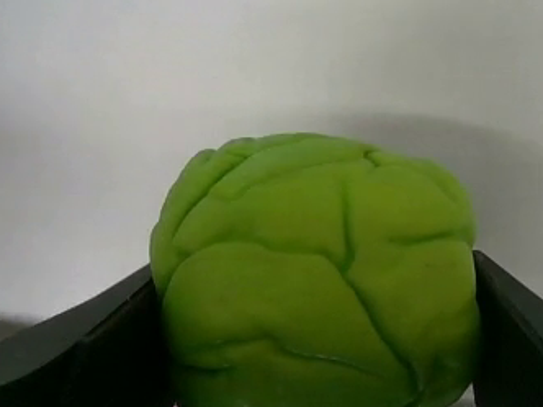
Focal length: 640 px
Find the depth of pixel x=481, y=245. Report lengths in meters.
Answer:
Around 0.229 m.
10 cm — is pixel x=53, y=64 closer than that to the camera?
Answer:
No.
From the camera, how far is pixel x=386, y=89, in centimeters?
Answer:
Around 21.0 cm.
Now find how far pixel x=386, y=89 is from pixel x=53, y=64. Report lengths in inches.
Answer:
Around 4.8 in.
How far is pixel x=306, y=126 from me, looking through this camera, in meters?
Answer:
Around 0.226 m.
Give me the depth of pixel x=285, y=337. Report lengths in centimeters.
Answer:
Around 10.7 cm.
